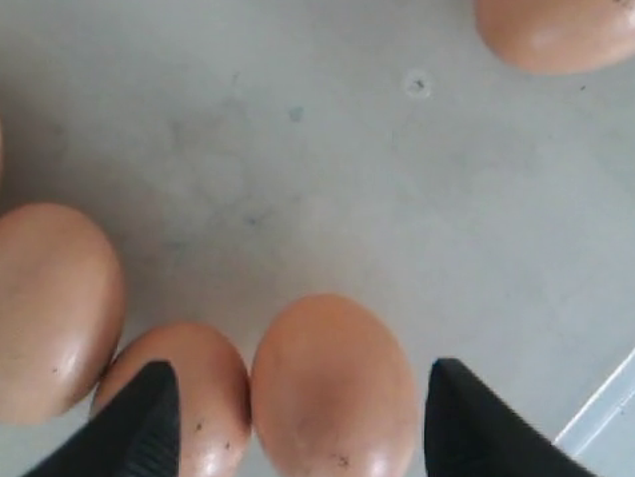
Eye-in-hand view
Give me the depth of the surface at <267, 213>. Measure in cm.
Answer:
around 18.6 cm
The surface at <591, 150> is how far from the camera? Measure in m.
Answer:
around 0.176 m
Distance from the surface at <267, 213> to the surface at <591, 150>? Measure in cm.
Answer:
around 8.9 cm
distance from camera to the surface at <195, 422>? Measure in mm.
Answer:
around 157 mm
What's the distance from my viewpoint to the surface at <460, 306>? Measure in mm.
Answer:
around 196 mm
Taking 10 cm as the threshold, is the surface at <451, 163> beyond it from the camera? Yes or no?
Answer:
yes
